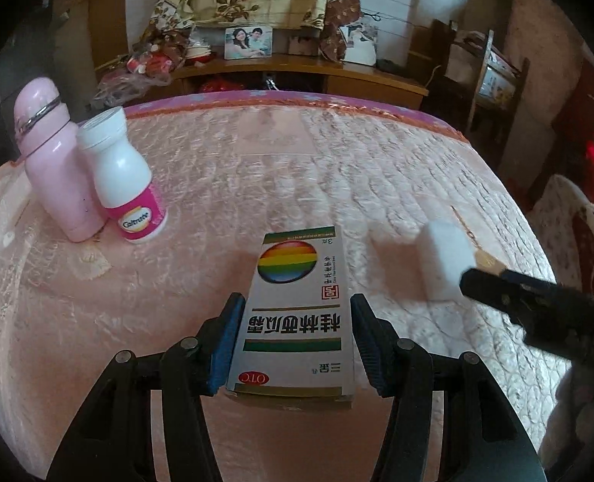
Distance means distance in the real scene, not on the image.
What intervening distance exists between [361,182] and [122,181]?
8.63 inches

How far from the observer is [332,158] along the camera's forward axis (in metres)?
0.259

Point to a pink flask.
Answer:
(52, 161)

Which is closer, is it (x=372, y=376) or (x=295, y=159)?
(x=372, y=376)

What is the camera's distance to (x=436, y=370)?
0.208 ft

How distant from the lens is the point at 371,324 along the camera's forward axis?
0.298 ft

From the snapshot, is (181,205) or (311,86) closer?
(181,205)

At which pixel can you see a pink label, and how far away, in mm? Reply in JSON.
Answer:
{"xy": [137, 215], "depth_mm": 147}

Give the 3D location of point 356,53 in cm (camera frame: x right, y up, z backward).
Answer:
(33.9, 107.7, -100.2)

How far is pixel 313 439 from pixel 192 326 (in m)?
0.102

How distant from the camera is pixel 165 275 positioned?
154mm

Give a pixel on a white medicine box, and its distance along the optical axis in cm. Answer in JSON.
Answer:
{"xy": [296, 318], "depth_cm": 10.0}

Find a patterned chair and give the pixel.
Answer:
(575, 230)

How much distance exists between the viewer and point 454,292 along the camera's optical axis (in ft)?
0.450

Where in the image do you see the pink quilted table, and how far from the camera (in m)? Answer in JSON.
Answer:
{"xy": [261, 176], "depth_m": 0.228}

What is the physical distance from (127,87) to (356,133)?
121.6 centimetres

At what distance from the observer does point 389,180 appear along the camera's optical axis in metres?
0.245

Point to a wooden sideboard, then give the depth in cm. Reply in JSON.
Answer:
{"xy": [300, 70], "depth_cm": 90.8}

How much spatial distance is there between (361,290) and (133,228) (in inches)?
7.05

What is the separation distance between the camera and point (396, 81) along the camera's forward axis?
0.908 metres

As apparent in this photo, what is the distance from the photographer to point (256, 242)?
0.584 feet

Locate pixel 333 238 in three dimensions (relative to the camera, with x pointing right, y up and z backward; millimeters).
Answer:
(22, 2, -139)

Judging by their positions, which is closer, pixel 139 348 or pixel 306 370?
pixel 306 370
